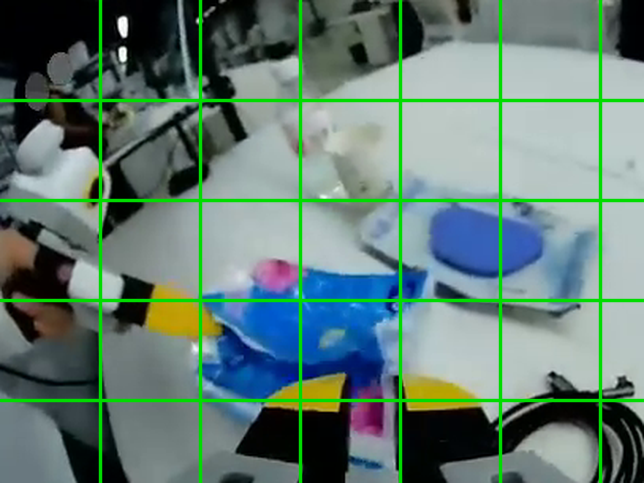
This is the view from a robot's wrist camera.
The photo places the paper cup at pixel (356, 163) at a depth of 322 mm.
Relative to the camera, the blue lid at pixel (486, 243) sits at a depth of 258 mm.
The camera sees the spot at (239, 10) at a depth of 4142 mm.
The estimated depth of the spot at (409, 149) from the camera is 447 mm.
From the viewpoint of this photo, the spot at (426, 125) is 490 mm away.
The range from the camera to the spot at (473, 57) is 729 mm.
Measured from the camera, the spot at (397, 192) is 334 mm away.
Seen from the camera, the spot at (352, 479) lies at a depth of 171 mm.
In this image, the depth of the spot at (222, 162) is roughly 676 mm.
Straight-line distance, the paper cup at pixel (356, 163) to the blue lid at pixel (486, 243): 145 mm.
